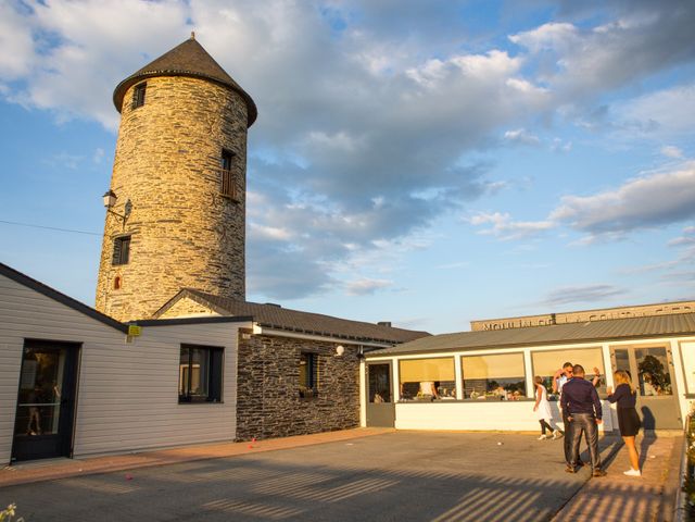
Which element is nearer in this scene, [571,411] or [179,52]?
[571,411]

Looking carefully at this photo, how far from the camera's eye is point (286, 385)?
1581cm

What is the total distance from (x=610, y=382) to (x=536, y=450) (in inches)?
158

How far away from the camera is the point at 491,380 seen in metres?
16.2

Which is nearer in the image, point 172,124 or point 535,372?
point 535,372

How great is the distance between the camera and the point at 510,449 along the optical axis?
38.0 feet

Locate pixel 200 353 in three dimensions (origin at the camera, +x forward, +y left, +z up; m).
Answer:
(13.81, 3.72, -2.35)

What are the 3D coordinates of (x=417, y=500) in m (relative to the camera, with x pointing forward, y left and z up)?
(6.80, -0.87, -2.98)

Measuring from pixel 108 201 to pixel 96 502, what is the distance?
1491cm

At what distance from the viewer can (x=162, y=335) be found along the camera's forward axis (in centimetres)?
1258

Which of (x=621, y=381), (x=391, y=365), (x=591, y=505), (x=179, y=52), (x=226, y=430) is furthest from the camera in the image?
(x=179, y=52)

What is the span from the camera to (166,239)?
20047mm

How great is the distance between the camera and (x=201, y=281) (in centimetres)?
2031

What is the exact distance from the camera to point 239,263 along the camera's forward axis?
2216cm

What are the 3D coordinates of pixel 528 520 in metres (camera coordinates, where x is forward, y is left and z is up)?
(5.82, -1.93, -2.76)

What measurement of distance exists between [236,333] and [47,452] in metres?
5.30

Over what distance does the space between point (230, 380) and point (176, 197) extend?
896 centimetres

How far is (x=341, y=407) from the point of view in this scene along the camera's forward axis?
17.9 metres

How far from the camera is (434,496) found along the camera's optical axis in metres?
7.02

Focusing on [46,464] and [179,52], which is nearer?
[46,464]

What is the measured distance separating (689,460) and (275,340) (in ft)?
36.9

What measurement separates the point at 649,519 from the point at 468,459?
485 centimetres

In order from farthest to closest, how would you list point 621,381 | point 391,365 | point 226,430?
point 391,365
point 226,430
point 621,381
